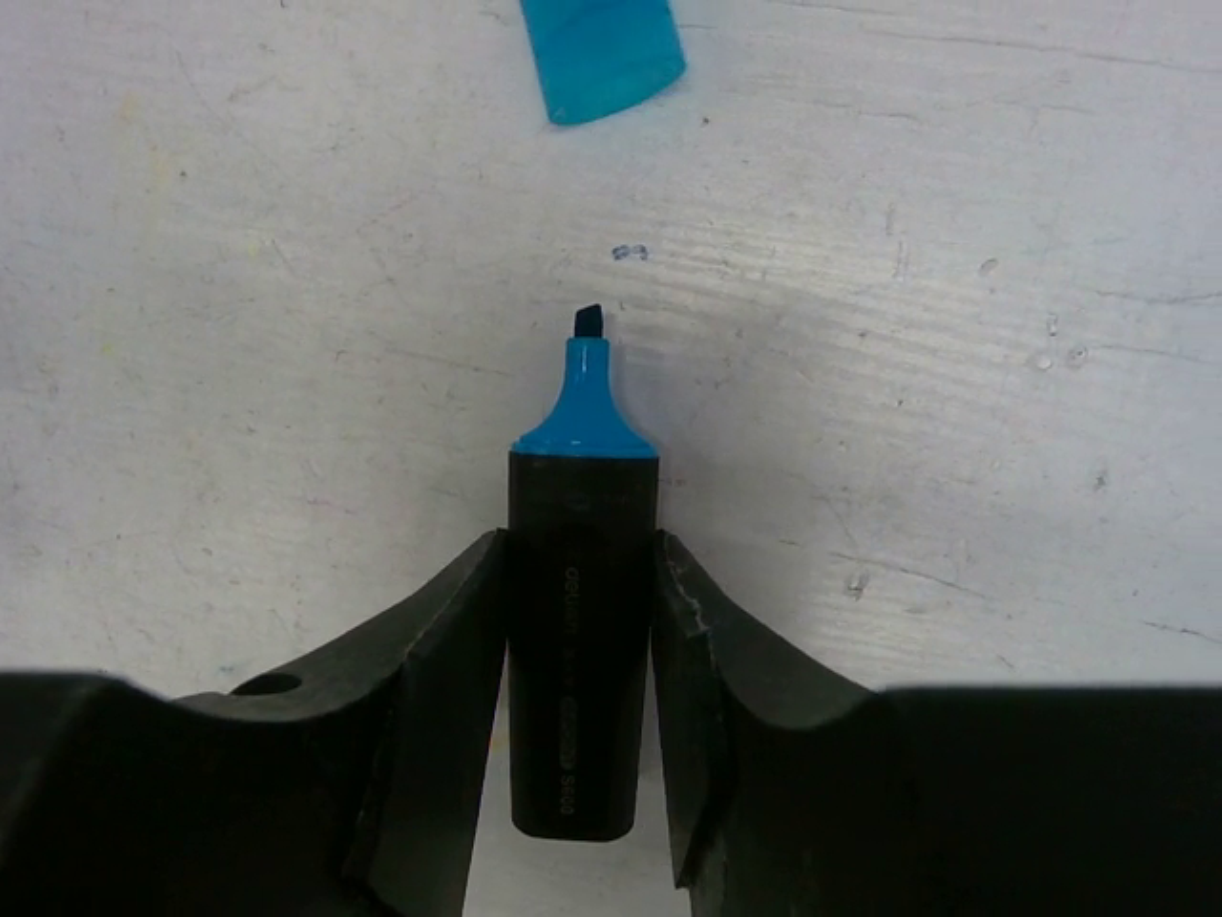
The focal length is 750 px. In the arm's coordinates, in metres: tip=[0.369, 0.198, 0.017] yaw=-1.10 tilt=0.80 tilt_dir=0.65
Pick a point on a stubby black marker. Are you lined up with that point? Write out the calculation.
Stubby black marker: pixel (583, 472)
Where the gripper would land if it went straight down: (579, 553)
Gap right in the image: about 0.005 m
Gap up in the image: about 0.018 m
Image right, in the arm's axes = (cos(yaw), sin(yaw)) = (cos(-1.10), sin(-1.10)) = (0.454, -0.891)
Image up, in the arm's axes = (-sin(yaw), cos(yaw)) = (0.891, 0.454)
Move = gap right * image right + gap up * image up = 0.005 * (0.454, -0.891) + 0.018 * (0.891, 0.454) = (0.018, 0.004) m
Goal = tip + move = (0.369, 0.198) + (0.018, 0.004) = (0.387, 0.202) m
Length of the move = sqrt(0.018^2 + 0.004^2) = 0.018 m
Lined up (within 0.02 m)? 0.018 < 0.02, so yes
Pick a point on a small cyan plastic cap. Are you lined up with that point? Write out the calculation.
Small cyan plastic cap: pixel (608, 56)
Where the gripper would land if it went straight down: (579, 553)
Gap right in the image: about 0.006 m
Gap up in the image: about 0.091 m
Image right, in the arm's axes = (cos(yaw), sin(yaw)) = (cos(-1.10), sin(-1.10)) = (0.454, -0.891)
Image up, in the arm's axes = (-sin(yaw), cos(yaw)) = (0.891, 0.454)
Move = gap right * image right + gap up * image up = 0.006 * (0.454, -0.891) + 0.091 * (0.891, 0.454) = (0.084, 0.036) m
Goal = tip + move = (0.369, 0.198) + (0.084, 0.036) = (0.453, 0.234) m
Length of the move = sqrt(0.084^2 + 0.036^2) = 0.091 m
Lined up (within 0.02 m)? 0.091 >= 0.02, so no
